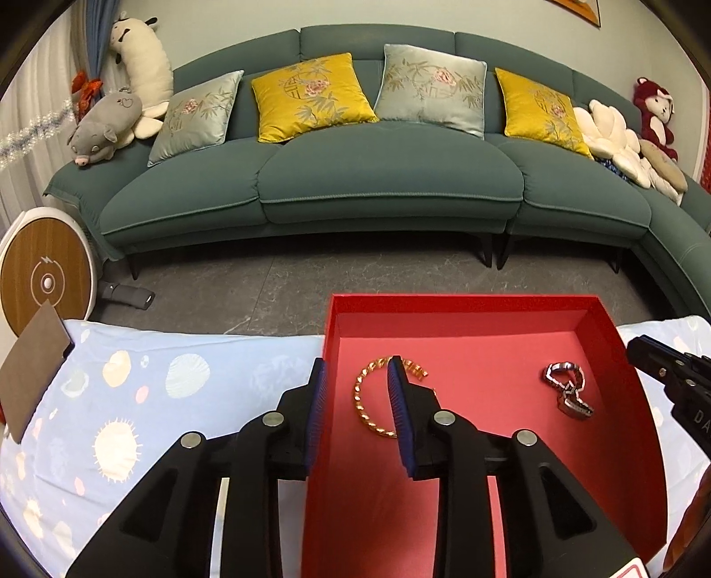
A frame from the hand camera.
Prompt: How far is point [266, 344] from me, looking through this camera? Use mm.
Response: approximately 222 mm

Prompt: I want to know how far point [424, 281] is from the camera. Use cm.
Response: approximately 83.8 cm

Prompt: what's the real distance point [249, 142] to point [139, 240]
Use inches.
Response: approximately 20.1 in

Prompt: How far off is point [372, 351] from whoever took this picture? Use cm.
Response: approximately 21.2 cm

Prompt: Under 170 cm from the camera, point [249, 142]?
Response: yes

